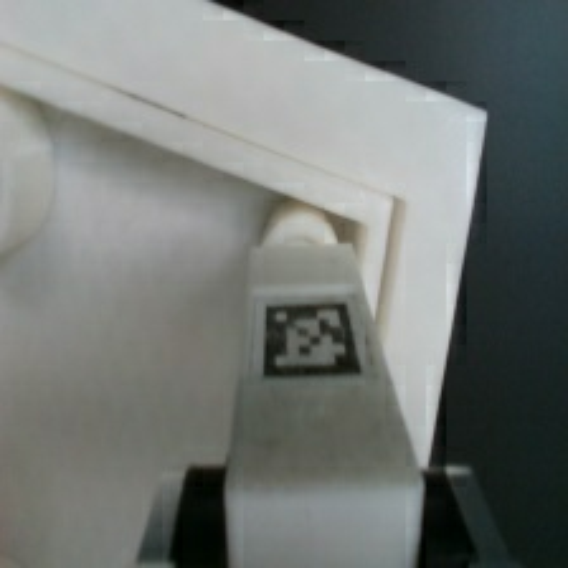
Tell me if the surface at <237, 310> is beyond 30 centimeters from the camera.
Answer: No.
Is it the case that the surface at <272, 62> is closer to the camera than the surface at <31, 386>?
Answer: Yes.
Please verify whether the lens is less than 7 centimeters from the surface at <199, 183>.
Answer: No.
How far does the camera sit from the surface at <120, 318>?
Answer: Around 16 centimeters.
